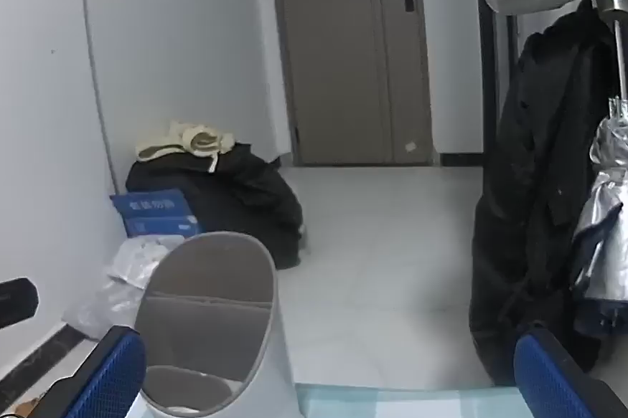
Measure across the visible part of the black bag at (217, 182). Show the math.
Actual span ~ 51.8 cm
Opposite edges: (163, 155), (301, 226)
Span in the image = sqrt((301 - 163)**2 + (226 - 155)**2) = 155 px
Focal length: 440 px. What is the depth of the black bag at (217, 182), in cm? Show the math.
Distance from the camera = focal length * actual span / span in the image = 440 * 51.8 / 155 = 147.0 cm
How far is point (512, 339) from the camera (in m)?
0.443
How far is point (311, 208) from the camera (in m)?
2.062
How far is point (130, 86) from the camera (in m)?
1.418
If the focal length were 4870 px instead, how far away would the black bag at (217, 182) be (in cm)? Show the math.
Distance from the camera = focal length * actual span / span in the image = 4870 * 51.8 / 155 = 1627.5 cm
